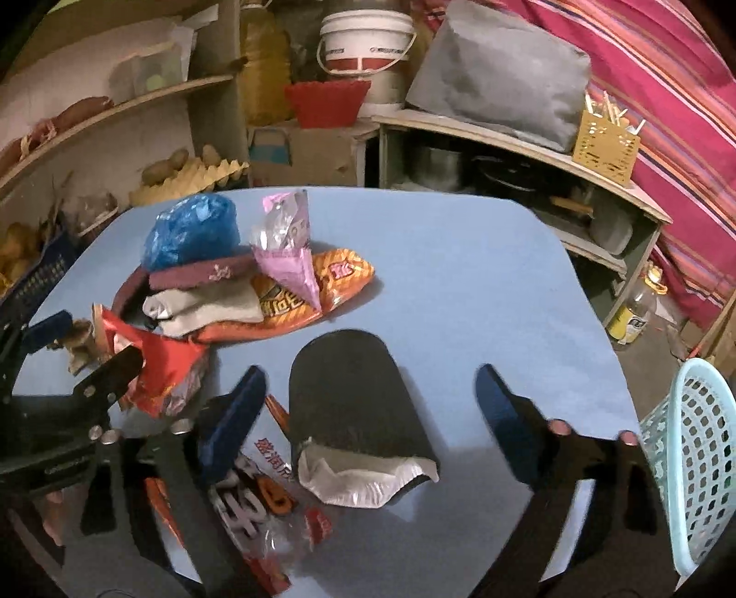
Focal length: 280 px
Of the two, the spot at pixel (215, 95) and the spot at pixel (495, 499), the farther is the spot at pixel (215, 95).
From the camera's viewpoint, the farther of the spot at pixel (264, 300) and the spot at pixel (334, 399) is the spot at pixel (264, 300).
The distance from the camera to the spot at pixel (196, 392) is 16.0 cm.
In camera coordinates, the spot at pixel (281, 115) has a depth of 75.1 cm.
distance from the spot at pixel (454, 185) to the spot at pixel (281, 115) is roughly 58.4 cm
